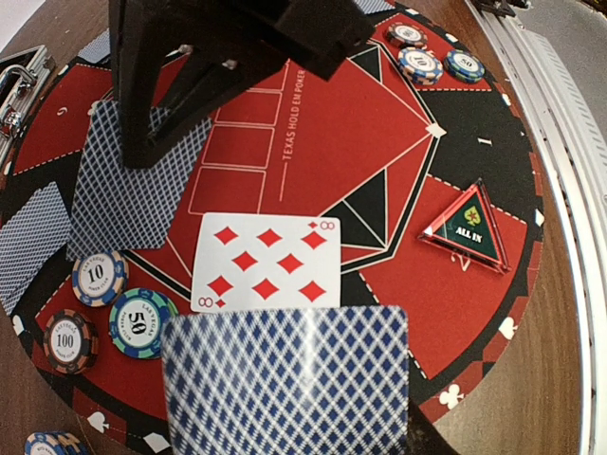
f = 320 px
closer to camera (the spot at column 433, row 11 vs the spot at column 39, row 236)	the spot at column 39, row 236
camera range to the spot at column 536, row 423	6.1 inches
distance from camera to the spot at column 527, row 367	6.6 inches
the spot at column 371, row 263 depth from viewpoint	7.3 inches
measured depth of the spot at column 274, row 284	7.0 inches
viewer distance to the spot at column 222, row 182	7.9 inches
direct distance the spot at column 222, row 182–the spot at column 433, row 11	13.1 inches
